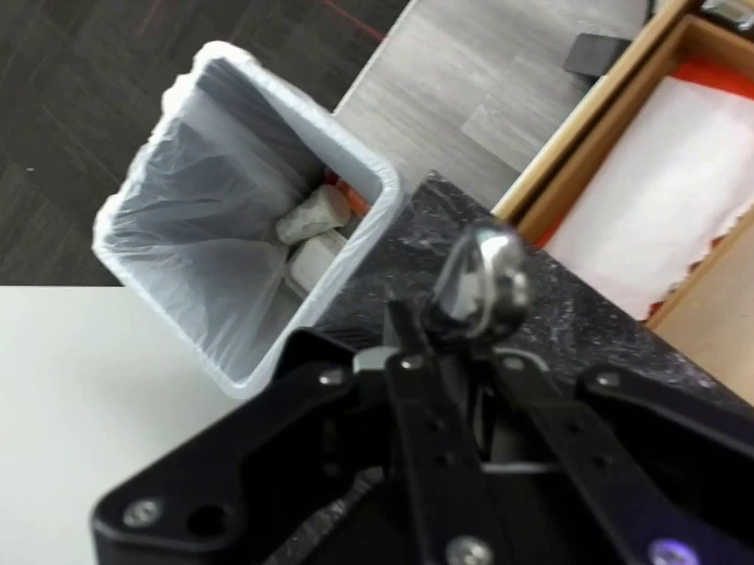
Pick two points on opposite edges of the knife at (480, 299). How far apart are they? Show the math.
True span ≈ 3.3 cm
Opposite edges: (457, 350), (512, 229)
Apparent span = √((512 - 457)² + (350 - 229)²) = 133 px
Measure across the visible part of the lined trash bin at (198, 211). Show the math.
True span ≈ 37.2 cm
Opposite edges: (156, 313), (321, 106)
Apparent span = √((321 - 156)² + (313 - 106)²) = 265 px
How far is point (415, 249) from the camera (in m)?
0.514
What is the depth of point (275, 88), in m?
0.761
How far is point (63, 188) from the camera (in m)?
1.907
